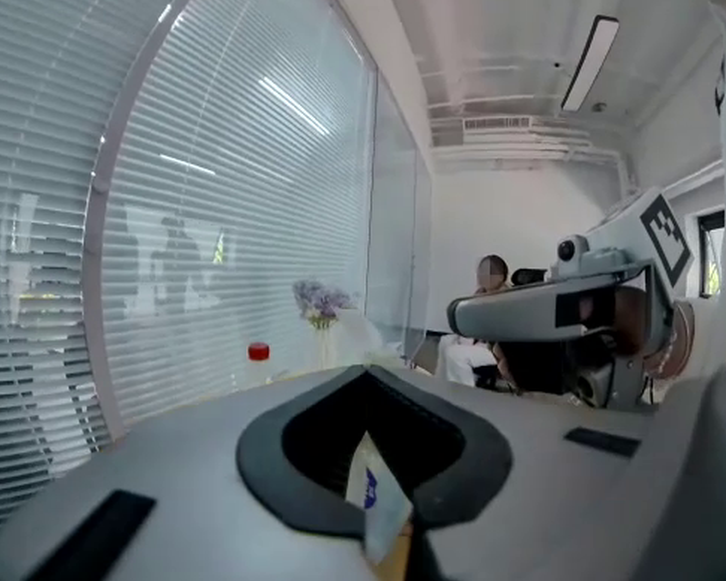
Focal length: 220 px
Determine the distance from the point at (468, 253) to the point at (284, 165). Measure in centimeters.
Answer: ~293.7 cm
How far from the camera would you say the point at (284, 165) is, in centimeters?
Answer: Somewhere near 60.2 cm.
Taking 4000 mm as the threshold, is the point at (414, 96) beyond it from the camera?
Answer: No
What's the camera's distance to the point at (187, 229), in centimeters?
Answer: 39.0 cm, roughly.
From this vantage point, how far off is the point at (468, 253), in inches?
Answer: It's 116.9 in away.
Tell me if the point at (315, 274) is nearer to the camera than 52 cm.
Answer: No
